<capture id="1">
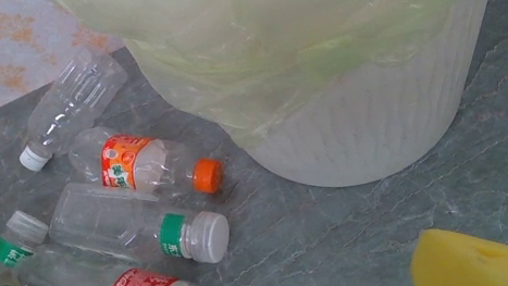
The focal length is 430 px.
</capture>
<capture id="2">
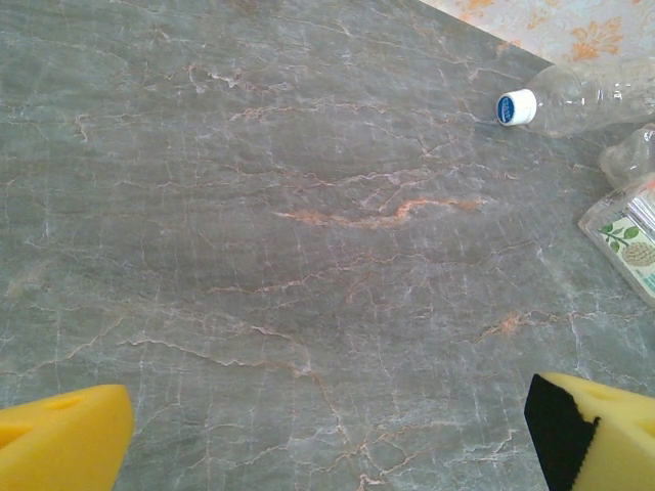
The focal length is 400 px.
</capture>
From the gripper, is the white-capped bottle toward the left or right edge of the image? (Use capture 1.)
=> left
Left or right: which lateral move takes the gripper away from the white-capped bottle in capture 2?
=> left
